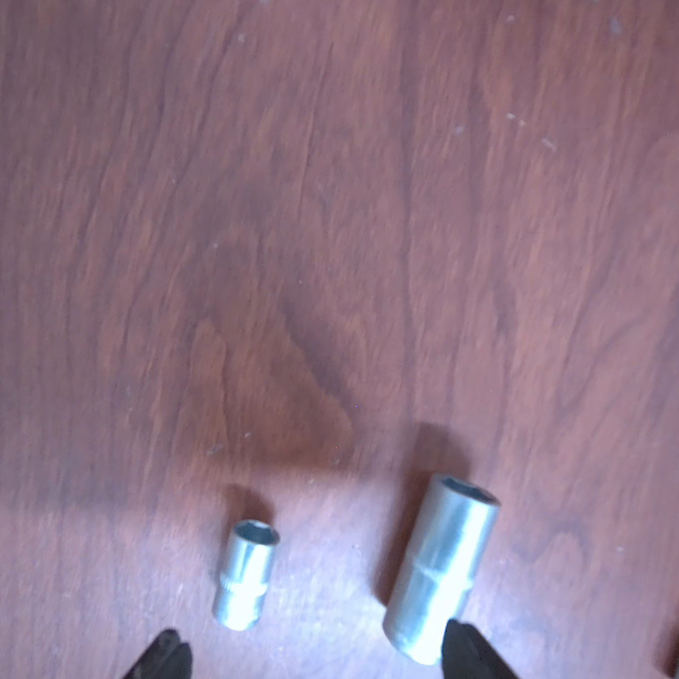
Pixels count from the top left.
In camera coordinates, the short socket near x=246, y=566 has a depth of 12cm.
